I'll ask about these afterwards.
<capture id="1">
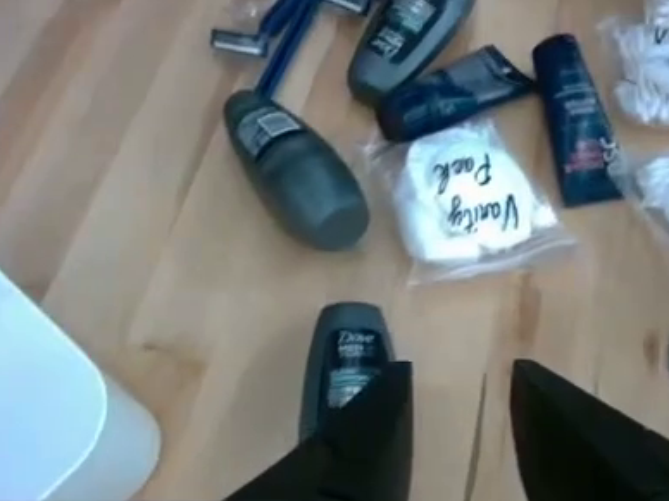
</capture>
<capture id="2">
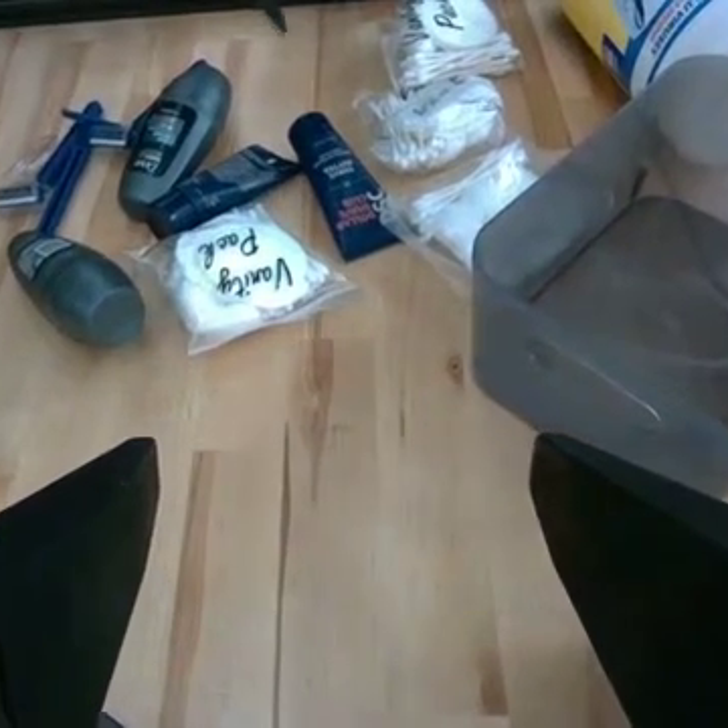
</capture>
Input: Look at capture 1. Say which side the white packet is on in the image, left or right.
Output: right
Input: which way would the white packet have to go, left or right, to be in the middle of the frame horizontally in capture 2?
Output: right
